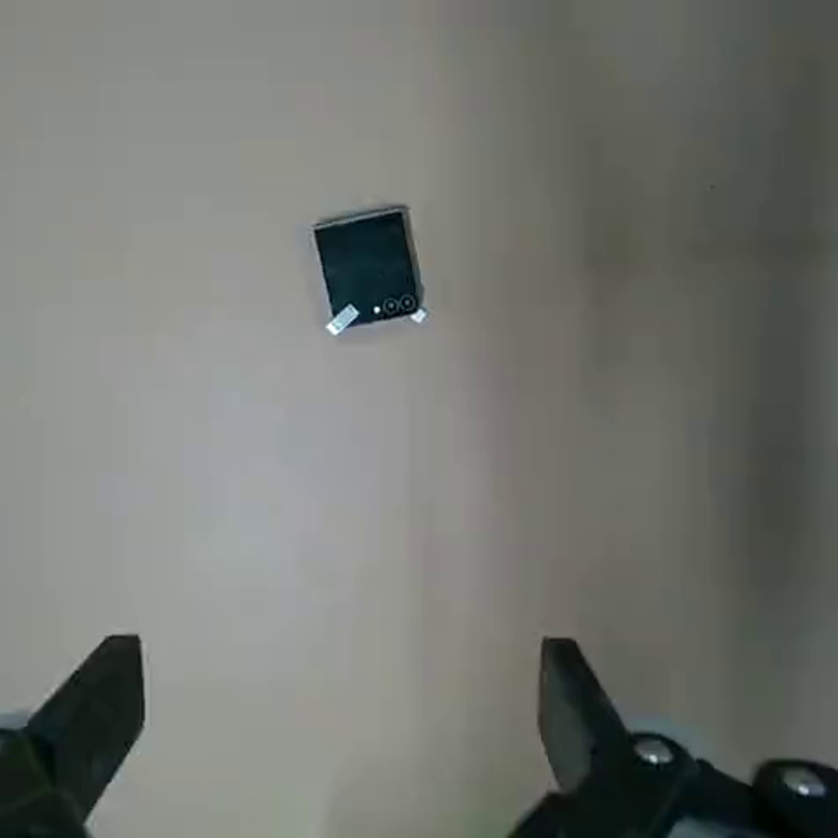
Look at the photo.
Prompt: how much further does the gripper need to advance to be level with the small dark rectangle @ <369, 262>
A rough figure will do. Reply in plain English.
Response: Ignoring sideways offset, the small dark rectangle @ <369, 262> is ahead of the fingertips along the approach axis by 16 inches.

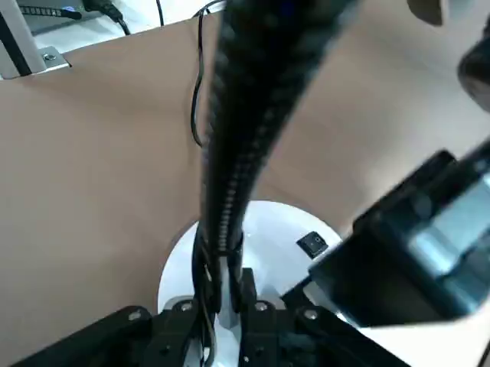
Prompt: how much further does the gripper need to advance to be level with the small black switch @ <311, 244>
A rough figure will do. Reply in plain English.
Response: Ignoring sideways offset, the small black switch @ <311, 244> is ahead of the fingertips along the approach axis by 3 inches.

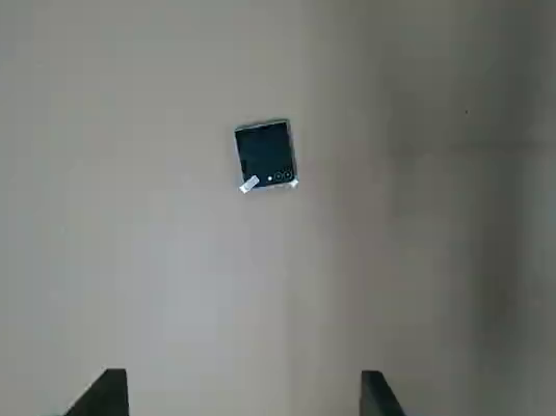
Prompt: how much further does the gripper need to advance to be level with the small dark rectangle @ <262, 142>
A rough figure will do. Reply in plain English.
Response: Ignoring sideways offset, the small dark rectangle @ <262, 142> is ahead of the fingertips along the approach axis by 16 inches.

